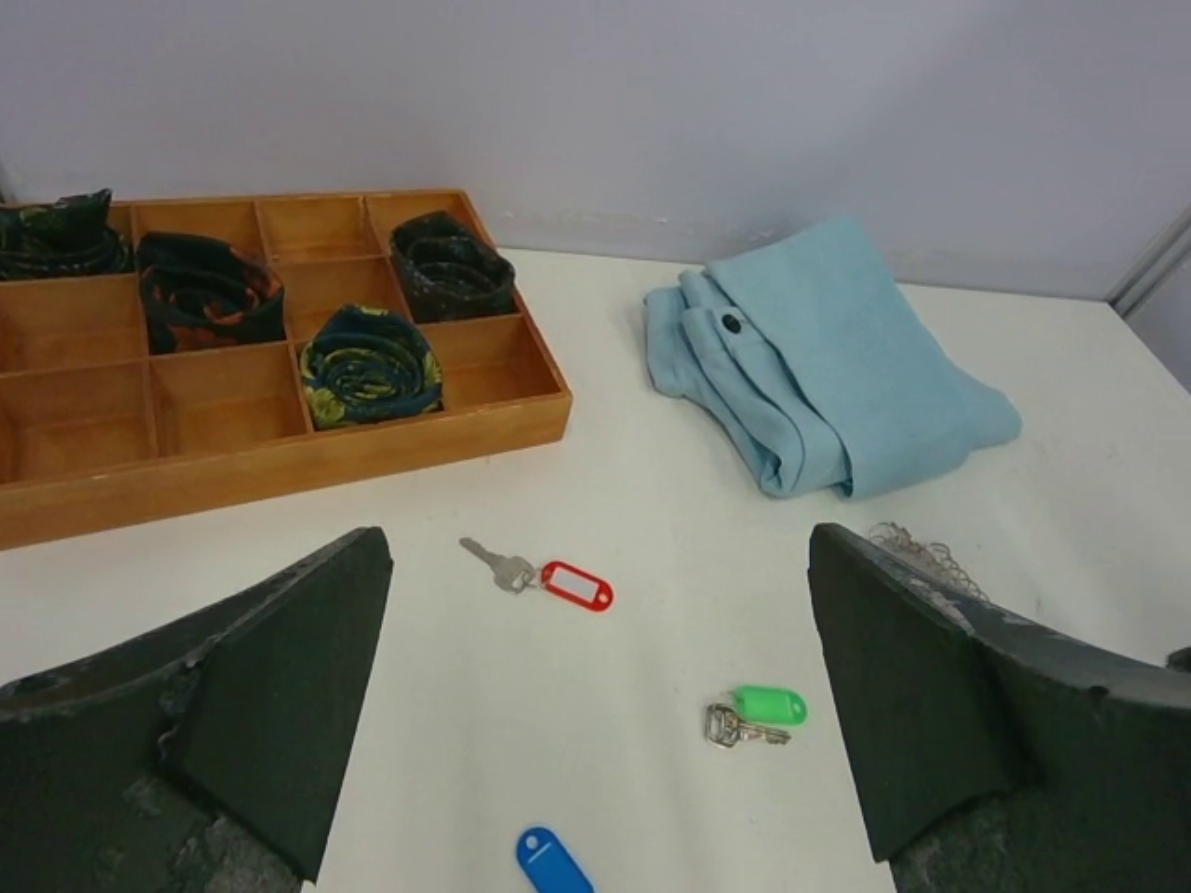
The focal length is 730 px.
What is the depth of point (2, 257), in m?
0.462
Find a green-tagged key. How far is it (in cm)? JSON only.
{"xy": [758, 706], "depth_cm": 42.9}
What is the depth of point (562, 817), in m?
0.372
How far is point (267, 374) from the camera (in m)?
0.477
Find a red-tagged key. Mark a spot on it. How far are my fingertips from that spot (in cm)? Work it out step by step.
Where the fingertips would meet: pixel (595, 539), depth ~ 14.9 cm
Red-tagged key: pixel (572, 585), depth ~ 45.9 cm
Ahead = object depth - fingertip depth = 45.9 - 14.9 = 31.0 cm
Right of the fingertips ~ -2.0 cm
Down from the fingertips ~ 6.9 cm
Straight-line distance = sqrt(ahead**2 + right**2 + down**2) = sqrt(31.0**2 + (-2.0)**2 + 6.9**2) = 31.8 cm
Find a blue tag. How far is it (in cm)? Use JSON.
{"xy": [544, 856], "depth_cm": 35.5}
